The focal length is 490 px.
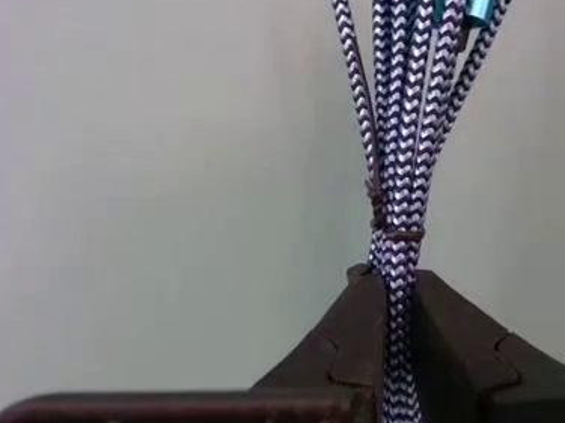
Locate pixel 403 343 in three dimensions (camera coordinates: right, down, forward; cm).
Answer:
(2.3, 2.5, 9.1)

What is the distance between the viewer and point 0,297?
16.4 cm

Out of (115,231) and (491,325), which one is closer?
(491,325)

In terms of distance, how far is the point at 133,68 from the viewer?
16.7 centimetres

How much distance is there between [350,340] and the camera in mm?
70

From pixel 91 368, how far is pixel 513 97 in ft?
0.590

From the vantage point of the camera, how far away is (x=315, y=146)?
0.569 ft

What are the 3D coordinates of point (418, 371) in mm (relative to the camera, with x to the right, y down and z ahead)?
(24, 29, 86)

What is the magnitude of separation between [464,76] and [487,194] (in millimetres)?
104

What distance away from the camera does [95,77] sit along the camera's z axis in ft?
0.543

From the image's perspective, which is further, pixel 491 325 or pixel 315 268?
pixel 315 268

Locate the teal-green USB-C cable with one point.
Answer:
(392, 95)

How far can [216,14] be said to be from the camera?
6.65 inches

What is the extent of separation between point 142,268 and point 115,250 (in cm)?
1.0

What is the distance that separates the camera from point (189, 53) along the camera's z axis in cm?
16.8

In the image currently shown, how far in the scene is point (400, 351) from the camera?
9.1 centimetres
